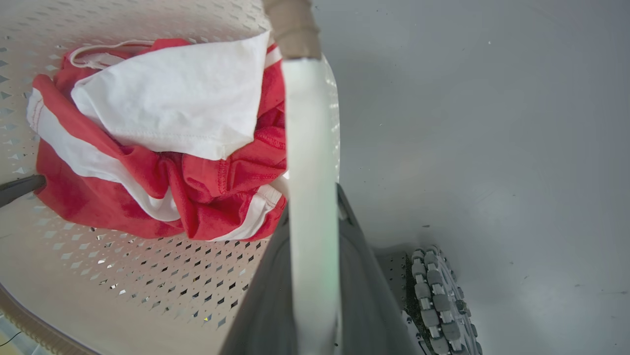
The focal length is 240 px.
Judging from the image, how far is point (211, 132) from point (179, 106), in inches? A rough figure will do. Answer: 1 in
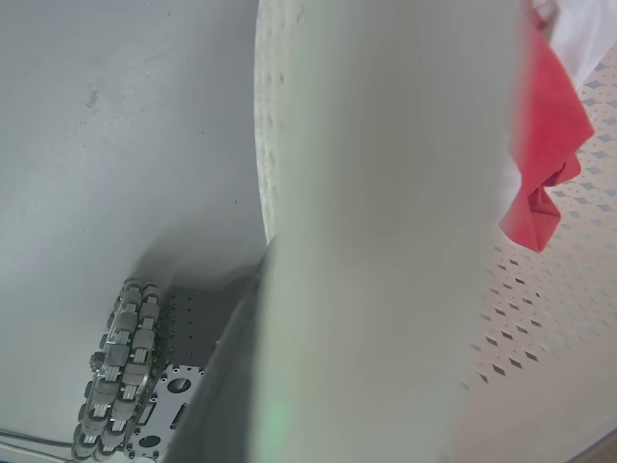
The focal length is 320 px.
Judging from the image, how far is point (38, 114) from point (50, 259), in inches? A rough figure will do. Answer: 7 in
